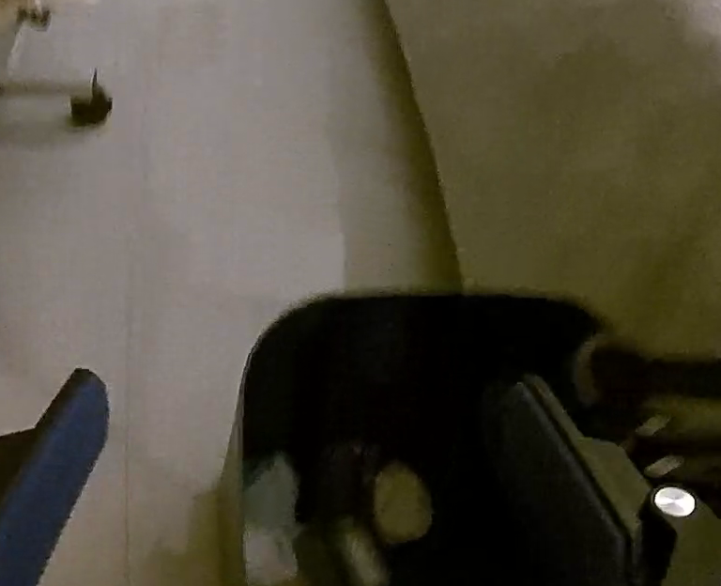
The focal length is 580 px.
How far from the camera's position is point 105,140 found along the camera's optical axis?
0.595 meters

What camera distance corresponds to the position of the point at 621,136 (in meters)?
0.344

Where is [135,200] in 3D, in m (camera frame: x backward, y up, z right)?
(-0.573, 0.095, -0.238)

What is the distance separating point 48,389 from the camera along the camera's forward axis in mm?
462

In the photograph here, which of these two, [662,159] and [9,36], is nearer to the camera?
[662,159]

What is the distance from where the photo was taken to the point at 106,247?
1.769 feet

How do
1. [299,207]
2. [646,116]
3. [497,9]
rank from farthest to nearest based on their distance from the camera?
[299,207], [497,9], [646,116]

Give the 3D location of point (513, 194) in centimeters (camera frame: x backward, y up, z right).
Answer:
(-45.5, 7.7, 12.5)

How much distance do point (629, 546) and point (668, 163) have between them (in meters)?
0.297

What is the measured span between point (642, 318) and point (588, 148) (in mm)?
129

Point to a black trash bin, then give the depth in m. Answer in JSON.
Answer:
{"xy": [270, 355], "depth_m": 0.259}

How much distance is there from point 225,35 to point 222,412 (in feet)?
1.707

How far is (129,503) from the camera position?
17.46 inches

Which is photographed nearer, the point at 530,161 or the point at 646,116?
the point at 646,116

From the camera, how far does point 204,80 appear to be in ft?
2.223

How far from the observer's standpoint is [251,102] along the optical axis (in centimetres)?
68.2

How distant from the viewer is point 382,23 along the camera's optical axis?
2.746 feet

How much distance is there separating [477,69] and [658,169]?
253 mm
